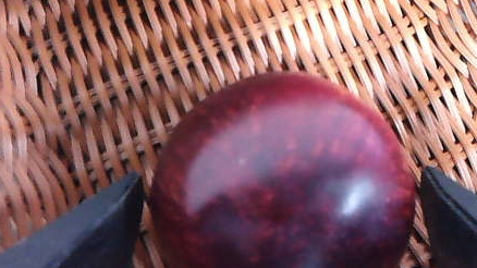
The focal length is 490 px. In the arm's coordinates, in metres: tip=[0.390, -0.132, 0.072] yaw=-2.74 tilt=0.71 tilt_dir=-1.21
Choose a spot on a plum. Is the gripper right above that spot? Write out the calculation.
Plum: pixel (282, 202)
Going straight down, the gripper lands at: (287, 183)
Gap right in the image ≈ -0.002 m
Gap up in the image ≈ -0.007 m
Image right, in the arm's axes = (cos(yaw), sin(yaw)) = (cos(-2.74), sin(-2.74)) = (-0.920, -0.391)
Image up, in the arm's axes = (-sin(yaw), cos(yaw)) = (0.391, -0.920)
Move = gap right × image right + gap up × image up = -0.002 × (-0.920, -0.391) + (-0.007) × (0.391, -0.920) = (-0.001, 0.007) m
New position = tip + move = (0.390, -0.132) + (-0.001, 0.007) = (0.389, -0.125) m
Distance to move = √((-0.001)² + 0.007²) = 0.007 m
Lined up (within 0.02 m)? 0.007 < 0.02, so yes
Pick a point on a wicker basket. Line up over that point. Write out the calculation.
Wicker basket: pixel (450, 22)
Going straight down, the gripper lands at: (287, 183)
Gap right in the image ≈ 0.058 m
Gap up in the image ≈ 0.057 m
Image right, in the arm's axes = (cos(yaw), sin(yaw)) = (cos(-2.74), sin(-2.74)) = (-0.920, -0.391)
Image up, in the arm's axes = (-sin(yaw), cos(yaw)) = (0.391, -0.920)
Move = gap right × image right + gap up × image up = 0.058 × (-0.920, -0.391) + 0.057 × (0.391, -0.920) = (-0.031, -0.075) m
New position = tip + move = (0.390, -0.132) + (-0.031, -0.075) = (0.359, -0.207) m
Distance to move = √((-0.031)² + (-0.075)²) = 0.081 m
Lined up before the move (within 0.02 m)? 0.081 ≥ 0.02, so no
